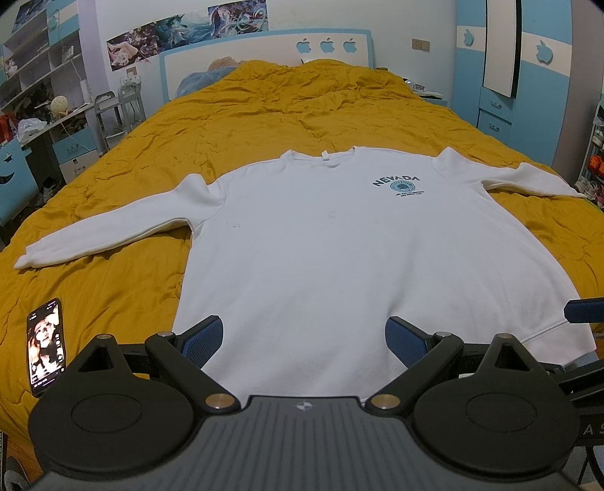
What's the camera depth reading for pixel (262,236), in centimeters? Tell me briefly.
About 34.8 centimetres from the camera.

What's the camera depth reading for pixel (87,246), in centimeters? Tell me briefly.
About 36.3 centimetres from the camera.

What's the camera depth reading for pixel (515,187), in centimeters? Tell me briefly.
About 43.3 centimetres from the camera.

